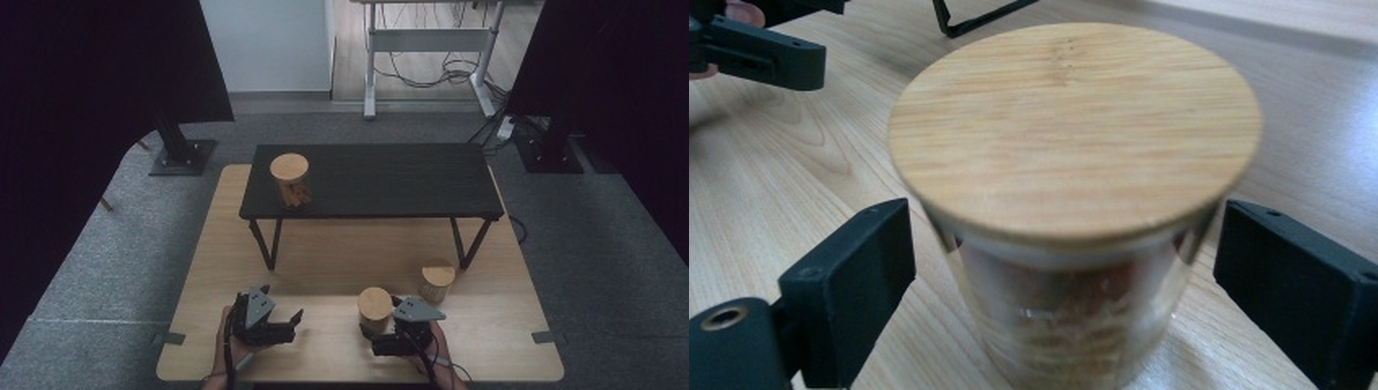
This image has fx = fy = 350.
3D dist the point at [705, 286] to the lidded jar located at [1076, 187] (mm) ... 177
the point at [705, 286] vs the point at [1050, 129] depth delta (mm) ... 86
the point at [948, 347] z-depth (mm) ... 121
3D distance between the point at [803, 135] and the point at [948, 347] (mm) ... 177
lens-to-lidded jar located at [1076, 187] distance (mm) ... 51
